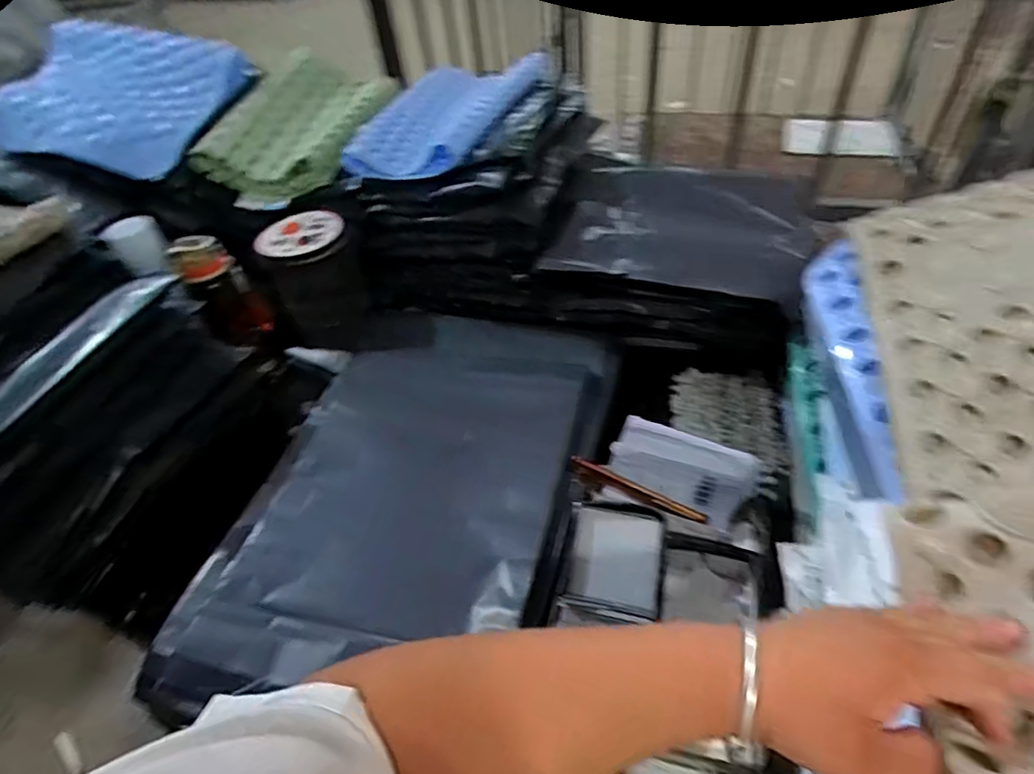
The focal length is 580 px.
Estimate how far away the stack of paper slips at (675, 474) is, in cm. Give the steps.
Edge pixels: (623, 425), (750, 497)
Actual size ≈ 17.8 cm
Size in the image = √((750 − 623)² + (497 − 425)²) = 146 px
Distance = focal length × actual size ÷ size in the image = 580 × 17.8 ÷ 146 = 70.7 cm
